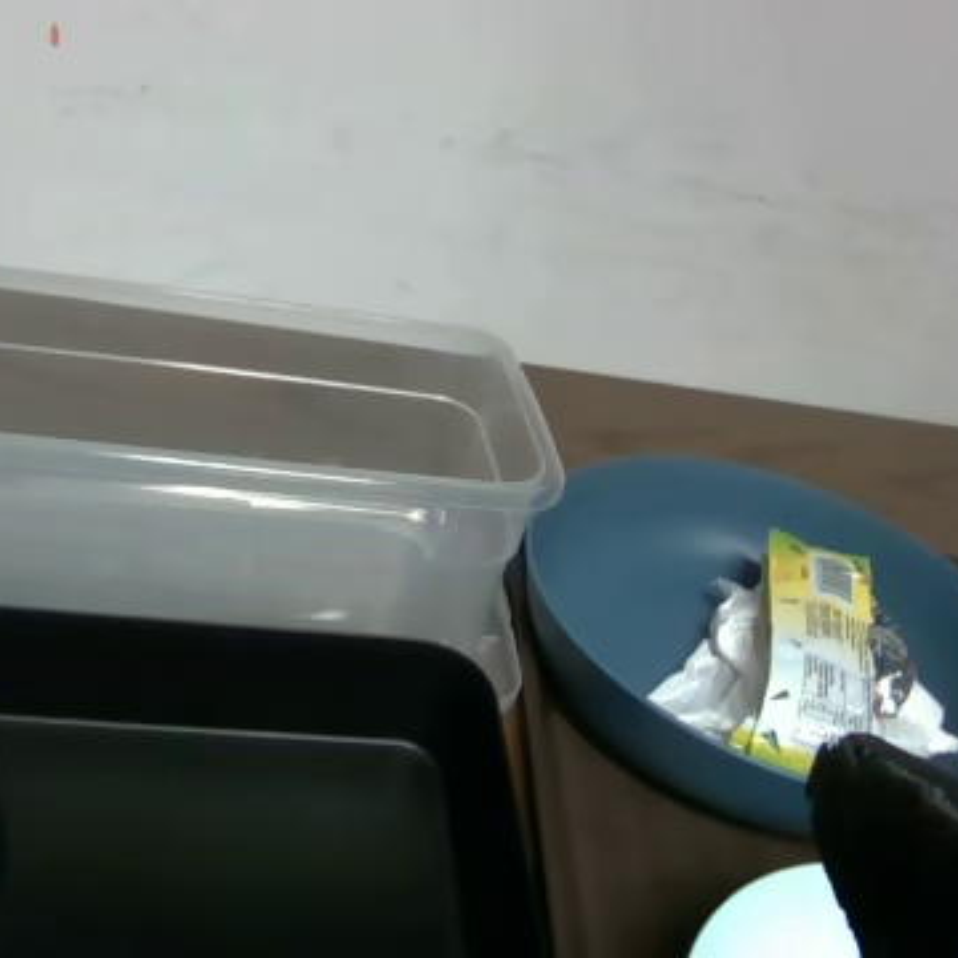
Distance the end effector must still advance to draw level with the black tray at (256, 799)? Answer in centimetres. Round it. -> 14 cm.
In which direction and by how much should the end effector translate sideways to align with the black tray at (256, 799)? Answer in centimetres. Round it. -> Left by 5 cm.
